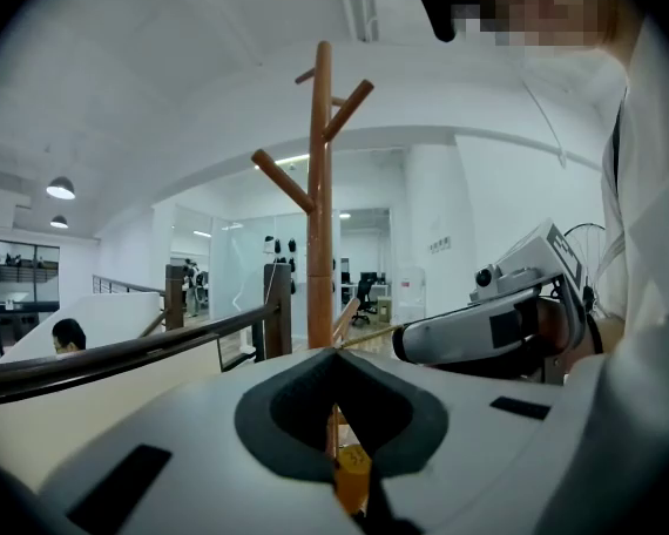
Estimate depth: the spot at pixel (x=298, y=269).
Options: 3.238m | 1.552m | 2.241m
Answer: 3.238m
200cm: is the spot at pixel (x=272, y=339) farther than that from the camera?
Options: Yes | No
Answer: No
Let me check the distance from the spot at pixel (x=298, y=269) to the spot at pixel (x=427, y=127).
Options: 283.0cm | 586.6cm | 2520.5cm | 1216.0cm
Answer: 283.0cm
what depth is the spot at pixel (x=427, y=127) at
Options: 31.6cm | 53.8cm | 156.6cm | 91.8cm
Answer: 91.8cm
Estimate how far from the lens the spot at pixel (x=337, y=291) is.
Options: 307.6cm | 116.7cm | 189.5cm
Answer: 307.6cm
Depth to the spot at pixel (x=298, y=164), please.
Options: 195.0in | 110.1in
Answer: 110.1in
